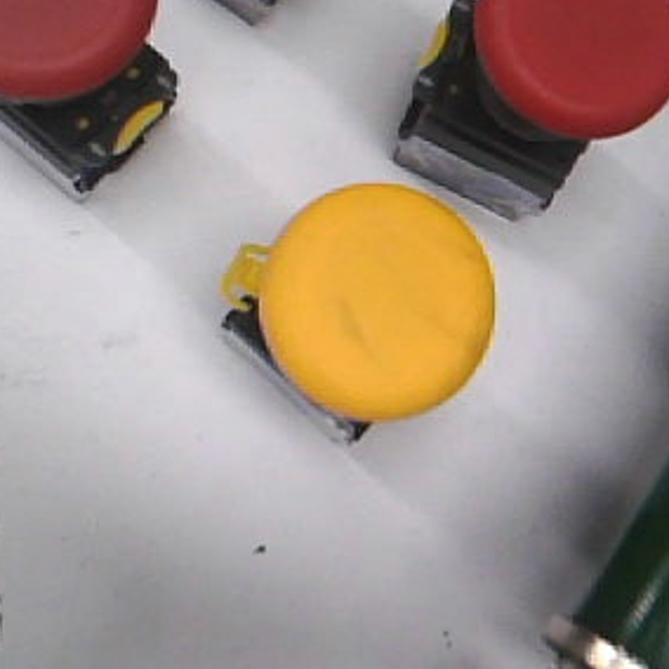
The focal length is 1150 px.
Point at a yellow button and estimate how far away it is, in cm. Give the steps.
Location: (378, 293)
Opposite edges: (376, 184), (376, 420)
Span in the image = 420 - 184 = 236 px
Physical span ≈ 3.8 cm
Depth = focal length × physical span / span in the image = 1150 × 3.8 / 236 = 18.5 cm
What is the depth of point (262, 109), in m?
0.261
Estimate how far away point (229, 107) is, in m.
0.260
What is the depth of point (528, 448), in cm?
25.7
